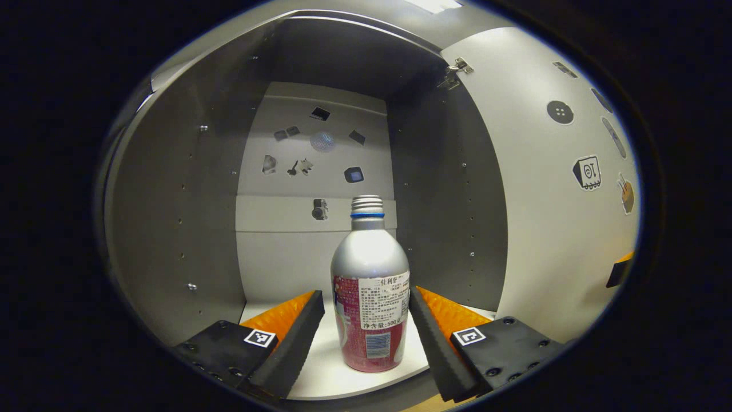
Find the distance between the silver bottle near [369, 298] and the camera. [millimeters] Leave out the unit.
110
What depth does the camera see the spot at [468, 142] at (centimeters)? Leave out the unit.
24.4
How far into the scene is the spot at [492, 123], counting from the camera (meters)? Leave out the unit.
0.191
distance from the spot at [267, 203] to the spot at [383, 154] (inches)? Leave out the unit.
11.9
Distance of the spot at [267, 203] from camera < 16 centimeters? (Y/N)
N
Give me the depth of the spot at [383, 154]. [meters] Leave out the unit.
0.442
